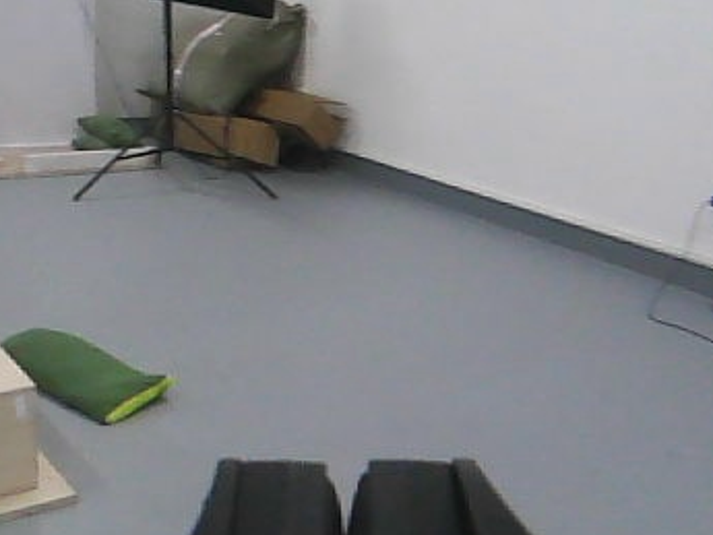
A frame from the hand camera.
30 feet — is the point at <662, 29> closer than that to the camera? True or false?
True
Say the depth of the point at <13, 438>. Answer in feet. Don't use digits.
Six feet
What's the depth to the point at <683, 213>, in feet? Don't use digits.
Eleven feet
